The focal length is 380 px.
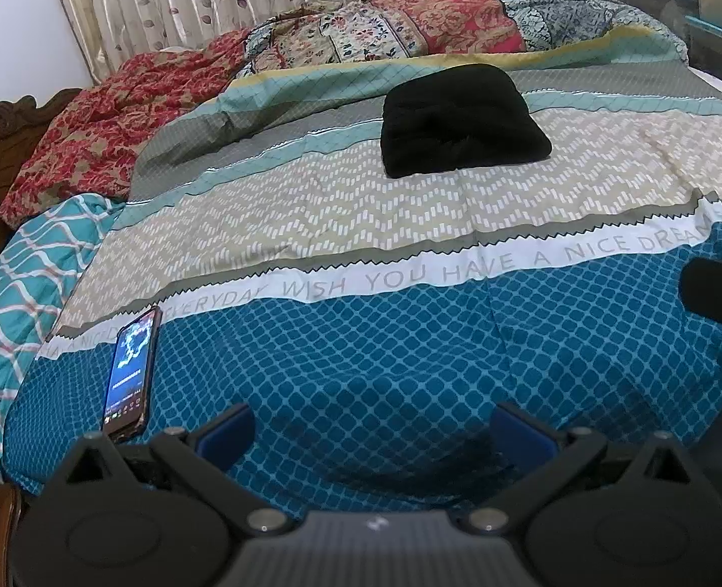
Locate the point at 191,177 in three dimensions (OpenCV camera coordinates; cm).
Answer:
(-34.3, -23.9, 68.4)

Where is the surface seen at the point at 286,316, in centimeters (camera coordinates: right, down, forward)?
(-6.5, 1.9, 32.2)

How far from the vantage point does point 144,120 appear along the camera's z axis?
804 mm

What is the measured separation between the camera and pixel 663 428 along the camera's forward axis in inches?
7.14

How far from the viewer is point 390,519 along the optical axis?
0.188 feet

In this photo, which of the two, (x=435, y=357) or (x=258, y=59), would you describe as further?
(x=258, y=59)

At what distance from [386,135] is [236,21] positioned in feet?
3.787

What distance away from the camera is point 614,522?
0.151ft

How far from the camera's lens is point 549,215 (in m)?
0.324

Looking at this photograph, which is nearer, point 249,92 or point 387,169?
point 387,169

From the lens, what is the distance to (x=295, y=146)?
0.618 metres

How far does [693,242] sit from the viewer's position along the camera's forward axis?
0.240m

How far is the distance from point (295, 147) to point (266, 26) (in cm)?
57.6

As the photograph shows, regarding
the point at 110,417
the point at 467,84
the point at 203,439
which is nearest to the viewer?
the point at 203,439

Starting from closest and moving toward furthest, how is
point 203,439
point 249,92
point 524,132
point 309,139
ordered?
point 203,439
point 524,132
point 309,139
point 249,92

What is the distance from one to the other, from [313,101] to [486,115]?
418 mm

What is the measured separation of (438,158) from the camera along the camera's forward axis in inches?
16.68

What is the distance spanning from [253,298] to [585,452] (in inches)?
12.60

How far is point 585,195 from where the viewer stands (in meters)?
0.327

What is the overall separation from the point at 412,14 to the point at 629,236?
0.675 meters

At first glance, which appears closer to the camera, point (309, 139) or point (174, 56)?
point (309, 139)

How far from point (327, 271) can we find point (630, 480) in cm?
31.6

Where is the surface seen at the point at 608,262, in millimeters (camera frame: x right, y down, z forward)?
(201, -29, 259)
